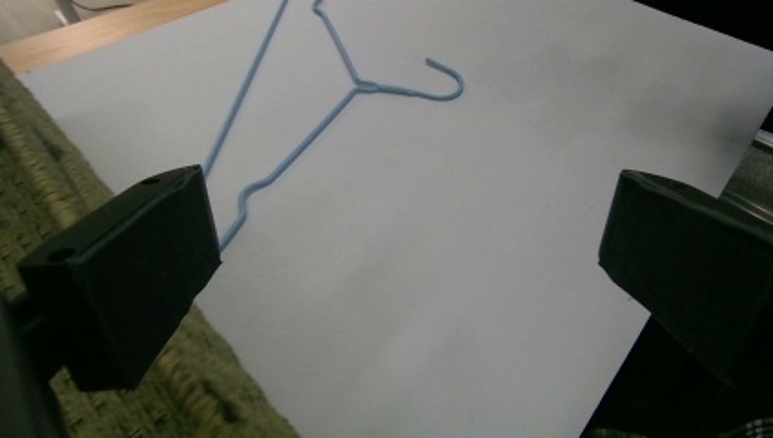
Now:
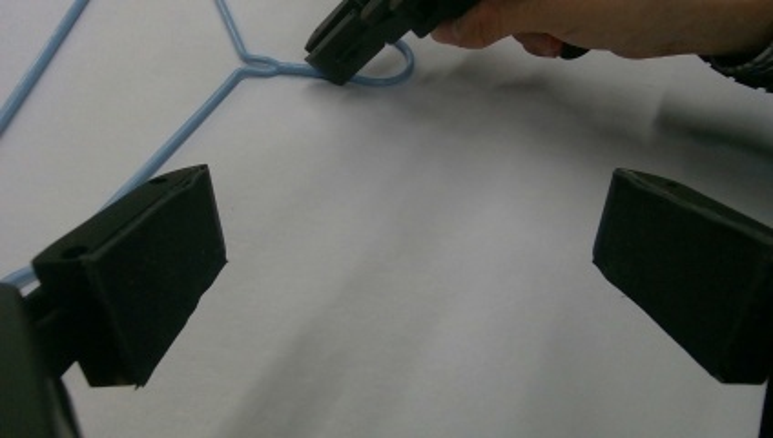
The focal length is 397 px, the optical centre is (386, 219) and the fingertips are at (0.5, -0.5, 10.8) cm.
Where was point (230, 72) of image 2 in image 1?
[348, 91]
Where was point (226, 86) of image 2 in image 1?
[347, 98]
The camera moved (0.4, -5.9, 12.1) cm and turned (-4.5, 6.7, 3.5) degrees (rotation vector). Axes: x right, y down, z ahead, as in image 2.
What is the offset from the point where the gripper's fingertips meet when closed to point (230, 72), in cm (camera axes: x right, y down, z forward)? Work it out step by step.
In image 1: (348, 91)
Lens distortion: small
Corrected for the turn = (348, 91) rotated by (4.5, -6.7, -3.5) degrees = (289, 57)
Shift in x = 289 - 230 = 59 px
Pixels from centre = 289 - 386 = -97 px
Depth = (focal length * move right - pixels from centre * move ahead) / shift = (397 * 0.4 - (-97) * 12.1) / 59 = (158.8 - (-1173.7)) / 59 = 1332.5 / 59 = 22.6 cm
Right of the camera = (x - centre x) * depth / focal length = (230 - 386) * 22.6 / 397 = -8.9 cm
Down from the camera = (y - centre y) * depth / focal length = (72 - 219) * 22.6 / 397 = -8.4 cm
Offset = (right, down, depth) - fingertips = (-8.9, -8.4, 22.6) - (0.5, -0.5, 10.8) = (-9.4, -7.9, 11.8) cm
Would the fingertips close on that exact spot? no
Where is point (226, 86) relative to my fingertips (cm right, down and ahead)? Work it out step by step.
In image 1: (347, 98)
Lens distortion: small
Corrected for the turn = (347, 98) rotated by (4.5, -6.7, -3.5) degrees = (289, 64)
Shift in x = 289 - 226 = 63 px
Pixels from centre = 289 - 386 = -97 px
Depth = (focal length * move right - pixels from centre * move ahead) / shift = (397 * 0.4 - (-97) * 12.1) / 63 = (158.8 - (-1173.7)) / 63 = 1332.5 / 63 = 21.2 cm
Right of the camera = (x - centre x) * depth / focal length = (226 - 386) * 21.2 / 397 = -8.5 cm
Down from the camera = (y - centre y) * depth / focal length = (86 - 219) * 21.2 / 397 = -7.1 cm
Offset = (right, down, depth) - fingertips = (-8.5, -7.1, 21.2) - (0.5, -0.5, 10.8) = (-9.0, -6.6, 10.4) cm
Would the fingertips close on that exact spot? no
